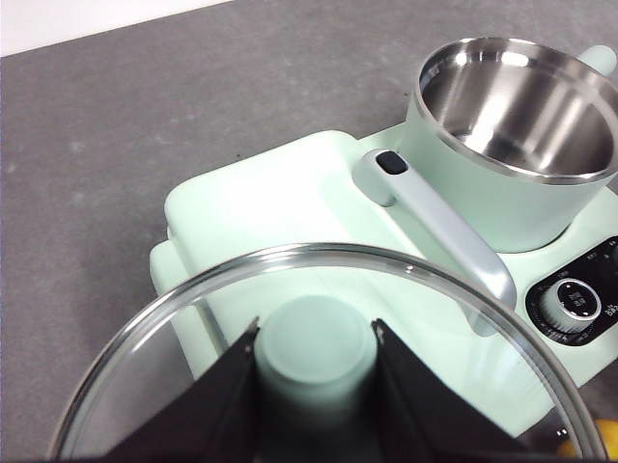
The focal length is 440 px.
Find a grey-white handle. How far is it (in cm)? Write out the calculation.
Position in the image: (382, 176)
Endpoints: (362, 158), (514, 285)
Apparent size = √((514 − 362)² + (285 − 158)²) = 198 px
Physical size ≈ 12.9 cm
Depth = focal length × physical size / apparent size = 440 × 12.9 / 198 = 28.7 cm
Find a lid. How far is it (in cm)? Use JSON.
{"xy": [505, 371], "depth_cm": 15.8}
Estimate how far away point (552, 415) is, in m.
0.137
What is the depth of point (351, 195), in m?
0.327
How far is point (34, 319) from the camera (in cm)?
34.4
